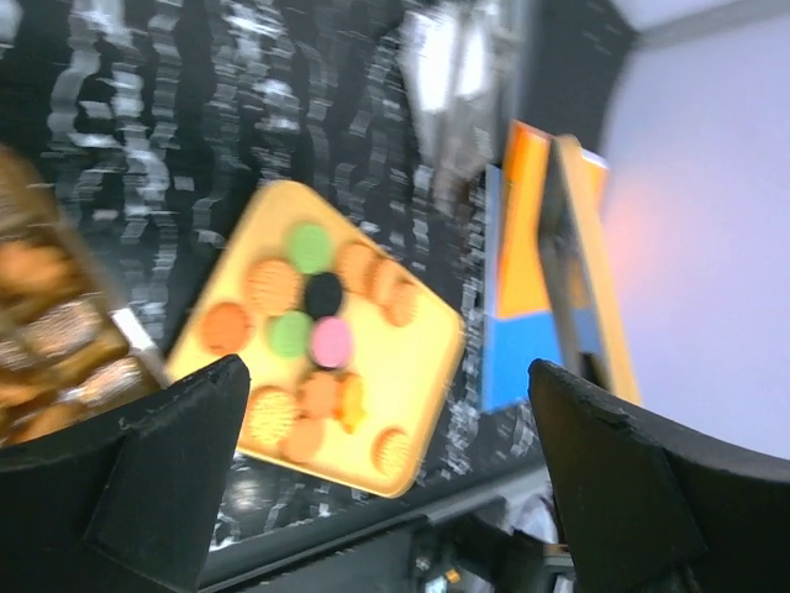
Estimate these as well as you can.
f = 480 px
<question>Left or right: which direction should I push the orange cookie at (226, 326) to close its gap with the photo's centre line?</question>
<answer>right</answer>
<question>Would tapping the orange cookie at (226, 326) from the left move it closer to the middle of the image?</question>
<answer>yes</answer>
